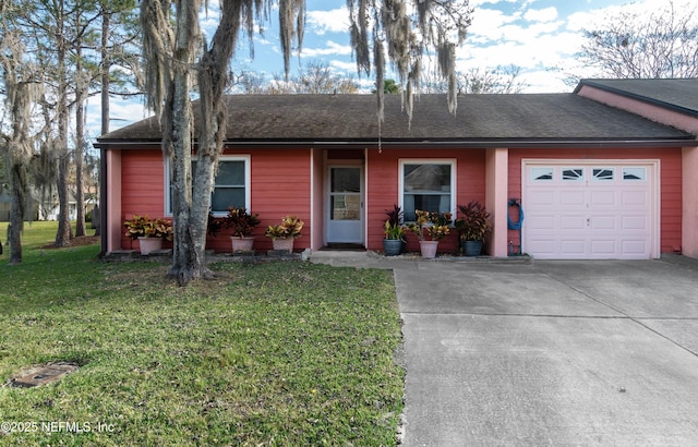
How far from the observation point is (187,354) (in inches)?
133

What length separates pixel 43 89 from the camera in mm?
9039

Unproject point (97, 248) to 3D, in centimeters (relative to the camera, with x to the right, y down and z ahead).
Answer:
(-760, 74, 1228)

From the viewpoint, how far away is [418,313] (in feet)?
15.4

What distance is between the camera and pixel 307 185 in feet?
29.2

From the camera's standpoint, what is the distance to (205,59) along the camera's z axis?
5.91 metres

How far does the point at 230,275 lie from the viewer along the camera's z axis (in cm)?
671

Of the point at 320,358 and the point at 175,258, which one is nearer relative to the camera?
the point at 320,358

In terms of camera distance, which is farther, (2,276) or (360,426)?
(2,276)

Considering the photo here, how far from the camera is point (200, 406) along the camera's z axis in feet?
8.50

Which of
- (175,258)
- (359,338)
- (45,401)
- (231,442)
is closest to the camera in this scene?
(231,442)

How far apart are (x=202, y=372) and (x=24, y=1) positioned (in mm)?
13642

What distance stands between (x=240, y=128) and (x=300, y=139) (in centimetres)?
165

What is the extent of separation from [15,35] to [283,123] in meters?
6.56

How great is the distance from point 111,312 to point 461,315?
400 cm

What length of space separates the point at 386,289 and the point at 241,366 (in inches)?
117

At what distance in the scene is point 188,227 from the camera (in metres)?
6.05

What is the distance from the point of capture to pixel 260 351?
136 inches

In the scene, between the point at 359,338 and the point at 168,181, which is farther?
the point at 168,181

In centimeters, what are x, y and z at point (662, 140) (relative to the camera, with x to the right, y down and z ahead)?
(621, -165, 804)

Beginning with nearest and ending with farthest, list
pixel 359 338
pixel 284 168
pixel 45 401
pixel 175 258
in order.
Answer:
pixel 45 401
pixel 359 338
pixel 175 258
pixel 284 168

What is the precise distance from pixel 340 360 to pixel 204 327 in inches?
63.7

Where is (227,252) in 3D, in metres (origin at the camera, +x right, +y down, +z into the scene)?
(-2.66, 0.63, 8.88)
